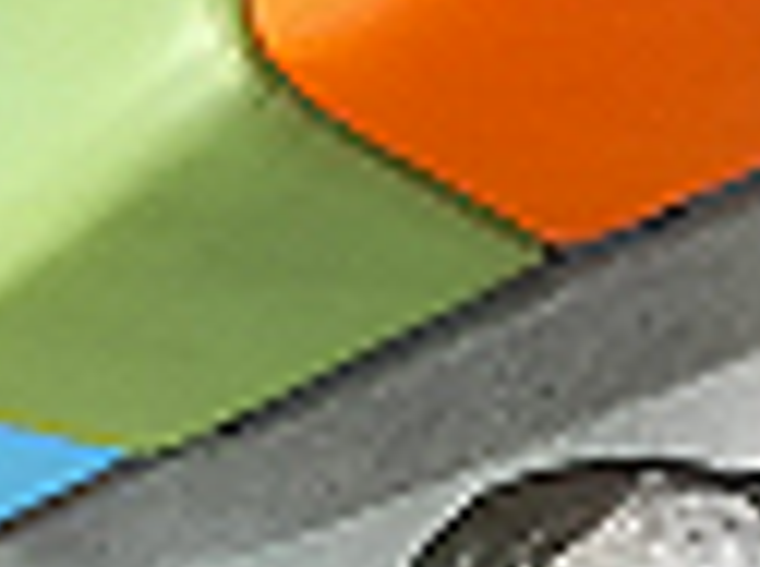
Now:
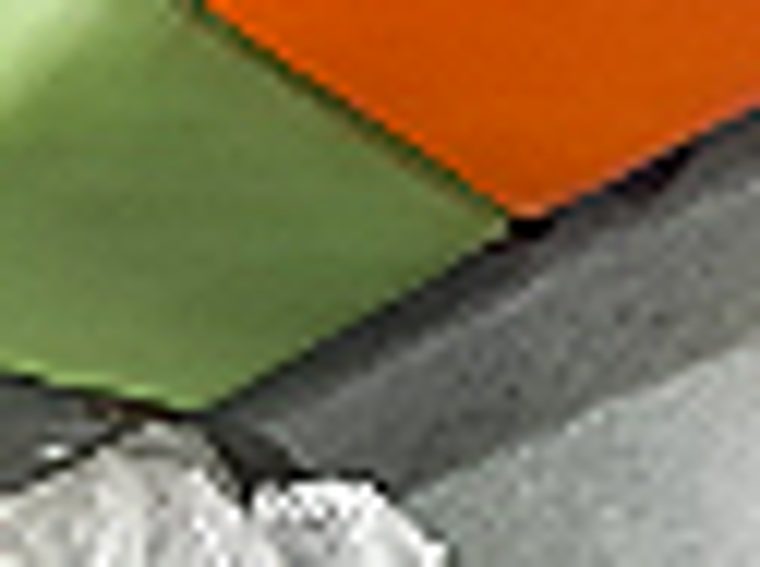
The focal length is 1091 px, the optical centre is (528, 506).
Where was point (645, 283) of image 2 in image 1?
[663, 296]
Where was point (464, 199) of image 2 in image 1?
[510, 234]
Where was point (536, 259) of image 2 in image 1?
[565, 274]
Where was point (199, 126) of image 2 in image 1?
[301, 195]
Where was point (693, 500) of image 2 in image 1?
hidden
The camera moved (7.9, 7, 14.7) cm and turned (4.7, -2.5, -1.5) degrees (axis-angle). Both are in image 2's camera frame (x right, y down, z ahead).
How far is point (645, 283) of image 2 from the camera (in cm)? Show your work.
Same point in image 1: (663, 296)
Lens distortion: small
Corrected for the turn = (663, 296) rotated by (-4.7, 2.5, 1.5) degrees = (714, 391)
Shift in y = 391 - 283 = 108 px
Pixels from centre = 391 - 506 = -115 px
Depth = (focal length · move down - pixels from centre · move ahead) / shift = (1091 · 7 - (-115) · 14.7) / 108 = (7637 - (-1690.5)) / 108 = 9327.5 / 108 = 86.4 cm
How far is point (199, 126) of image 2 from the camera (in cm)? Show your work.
Same point in image 1: (301, 195)
Lens distortion: small
Corrected for the turn = (301, 195) rotated by (-4.7, 2.5, 1.5) degrees = (361, 287)
Shift in x = 361 - 199 = 162 px
Pixels from centre = 361 - 528 = -167 px
Depth = (focal length · move right - pixels from centre · move ahead) / shift = (1091 · 7.9 - (-167) · 14.7) / 162 = (8618.9 - (-2454.9)) / 162 = 11073.8 / 162 = 68.4 cm
